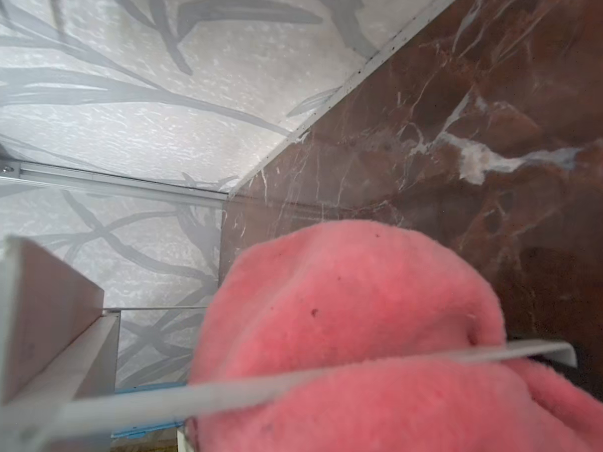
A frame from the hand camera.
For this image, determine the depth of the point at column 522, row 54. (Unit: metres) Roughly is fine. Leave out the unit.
0.15
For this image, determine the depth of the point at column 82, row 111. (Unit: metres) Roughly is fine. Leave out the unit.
0.52
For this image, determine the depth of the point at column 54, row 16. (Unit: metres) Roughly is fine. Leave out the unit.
0.35
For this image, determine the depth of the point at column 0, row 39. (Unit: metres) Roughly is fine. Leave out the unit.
0.39
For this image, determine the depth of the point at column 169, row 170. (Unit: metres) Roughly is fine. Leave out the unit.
0.73
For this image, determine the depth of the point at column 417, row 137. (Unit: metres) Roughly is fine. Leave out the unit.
0.22
